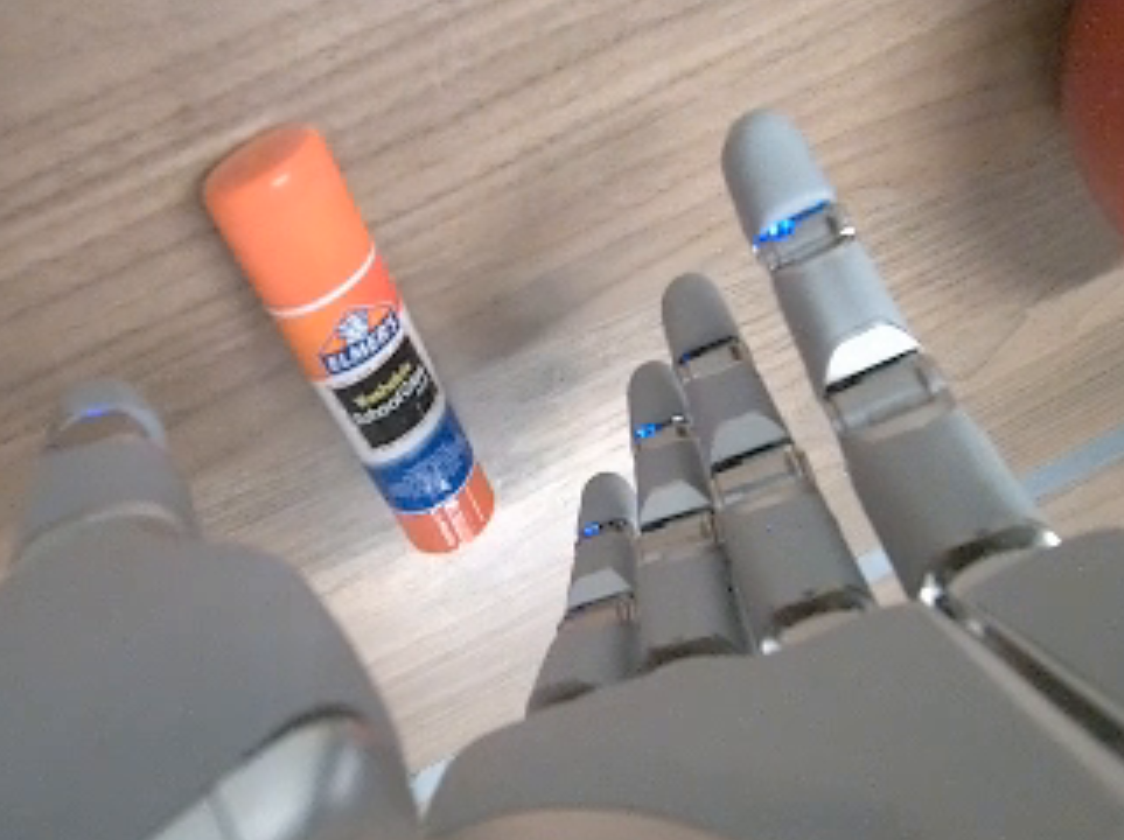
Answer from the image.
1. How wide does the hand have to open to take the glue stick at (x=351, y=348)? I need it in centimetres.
About 2.6cm across.
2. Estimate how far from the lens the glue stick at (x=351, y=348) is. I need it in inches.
About 6.6in.
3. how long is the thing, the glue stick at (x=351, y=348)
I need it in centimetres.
Estimated 10.6cm.
